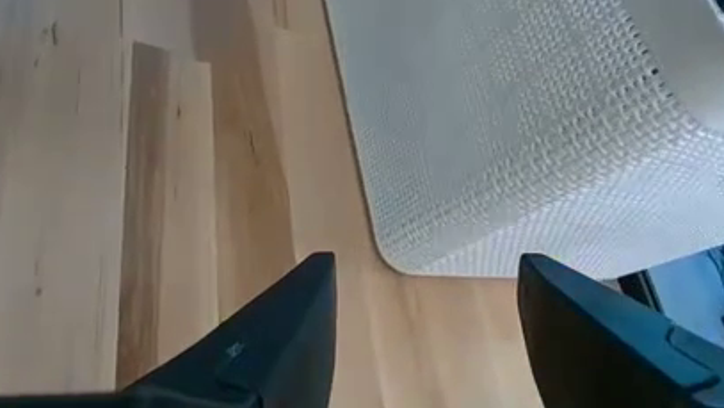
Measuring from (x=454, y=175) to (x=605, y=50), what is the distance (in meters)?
0.099

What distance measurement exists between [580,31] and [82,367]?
24.1 cm

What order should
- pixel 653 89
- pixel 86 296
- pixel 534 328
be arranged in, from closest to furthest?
1. pixel 534 328
2. pixel 653 89
3. pixel 86 296

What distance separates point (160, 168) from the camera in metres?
0.291

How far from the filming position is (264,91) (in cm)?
35.6

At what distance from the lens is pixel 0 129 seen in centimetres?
25.4

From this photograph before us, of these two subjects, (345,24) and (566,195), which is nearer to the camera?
(566,195)

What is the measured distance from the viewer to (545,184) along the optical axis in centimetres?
25.1

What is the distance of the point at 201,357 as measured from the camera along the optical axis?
0.222 ft

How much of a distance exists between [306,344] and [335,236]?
0.260 metres

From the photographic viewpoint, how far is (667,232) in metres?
0.349

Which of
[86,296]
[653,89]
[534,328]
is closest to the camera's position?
[534,328]

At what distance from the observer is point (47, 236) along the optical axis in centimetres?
24.7

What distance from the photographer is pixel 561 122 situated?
23.5 centimetres

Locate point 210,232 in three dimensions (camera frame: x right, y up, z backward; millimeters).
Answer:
(-75, -14, -293)

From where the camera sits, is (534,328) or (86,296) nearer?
(534,328)

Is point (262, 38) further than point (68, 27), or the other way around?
point (262, 38)

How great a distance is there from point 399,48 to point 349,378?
0.188m

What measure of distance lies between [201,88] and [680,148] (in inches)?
9.66

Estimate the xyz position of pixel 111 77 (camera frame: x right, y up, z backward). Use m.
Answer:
(-0.128, 0.065, -0.296)

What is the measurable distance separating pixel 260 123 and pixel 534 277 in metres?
0.268

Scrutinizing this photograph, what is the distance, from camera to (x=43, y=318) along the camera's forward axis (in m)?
0.234

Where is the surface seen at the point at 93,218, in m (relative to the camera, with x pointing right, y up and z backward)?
(-0.119, -0.006, -0.261)
